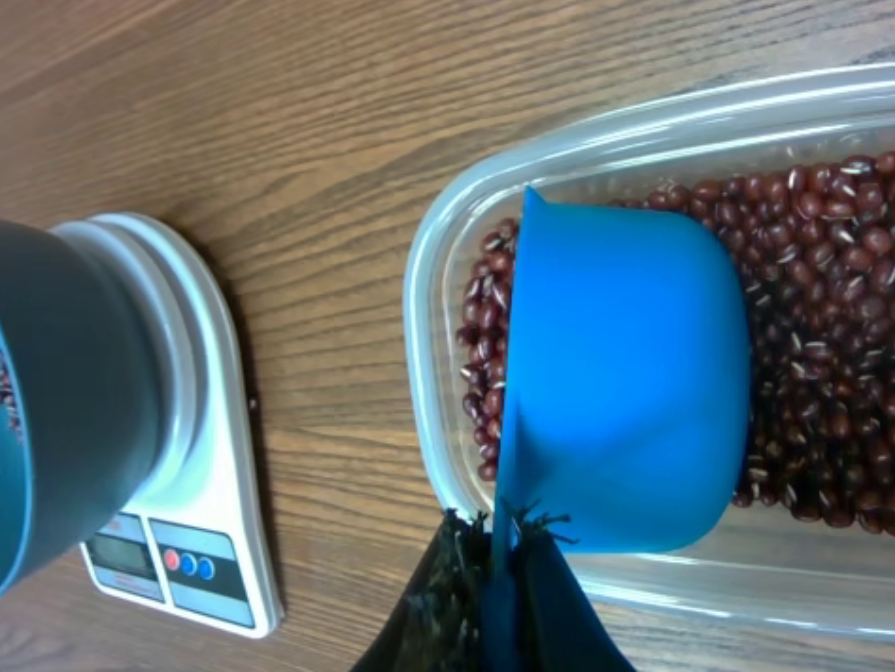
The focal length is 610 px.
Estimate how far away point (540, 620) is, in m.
0.062
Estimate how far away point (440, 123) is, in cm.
23.9
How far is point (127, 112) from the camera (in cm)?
32.5
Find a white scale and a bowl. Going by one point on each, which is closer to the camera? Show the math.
White scale: at (178, 559), depth: about 32.4 cm
Bowl: at (31, 465), depth: about 21.2 cm
Comparison: 21.2 < 32.4
Answer: bowl
